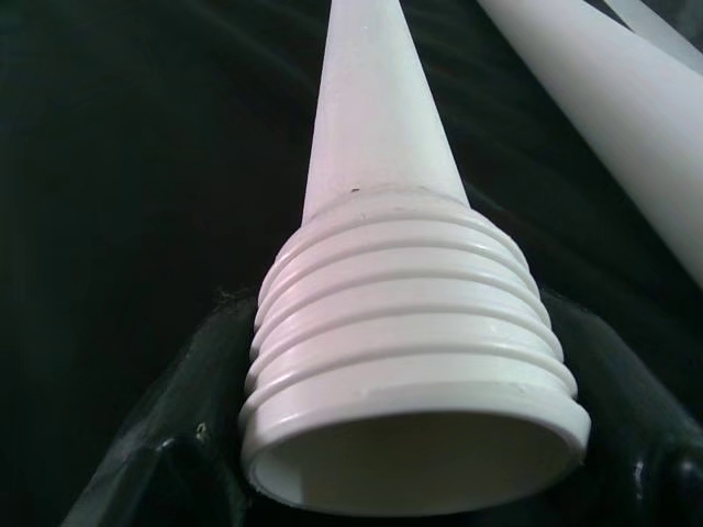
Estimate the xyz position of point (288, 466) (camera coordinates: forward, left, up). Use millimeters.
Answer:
(71, 10, -33)

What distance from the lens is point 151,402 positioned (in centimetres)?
6.2

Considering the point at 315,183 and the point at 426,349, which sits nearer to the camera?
the point at 426,349

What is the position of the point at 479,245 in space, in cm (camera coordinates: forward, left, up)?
(6.4, -1.8, 0.2)

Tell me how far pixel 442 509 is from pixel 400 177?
0.057 m

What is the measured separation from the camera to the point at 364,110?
0.337ft

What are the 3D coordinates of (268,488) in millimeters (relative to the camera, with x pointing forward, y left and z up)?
(67, 13, -35)

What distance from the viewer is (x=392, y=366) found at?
5.3cm

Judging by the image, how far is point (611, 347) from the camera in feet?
0.218

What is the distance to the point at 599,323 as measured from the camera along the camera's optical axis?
71 millimetres

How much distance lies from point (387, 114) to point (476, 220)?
0.143 feet

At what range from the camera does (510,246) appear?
7.1 cm

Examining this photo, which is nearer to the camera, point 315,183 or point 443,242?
point 443,242

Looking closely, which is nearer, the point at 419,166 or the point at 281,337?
the point at 281,337

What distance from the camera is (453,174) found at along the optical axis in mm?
93

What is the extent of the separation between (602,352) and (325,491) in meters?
0.048

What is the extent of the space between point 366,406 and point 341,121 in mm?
71

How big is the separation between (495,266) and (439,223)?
0.010m

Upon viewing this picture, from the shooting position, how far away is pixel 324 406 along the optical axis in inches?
2.04

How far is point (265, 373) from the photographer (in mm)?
60
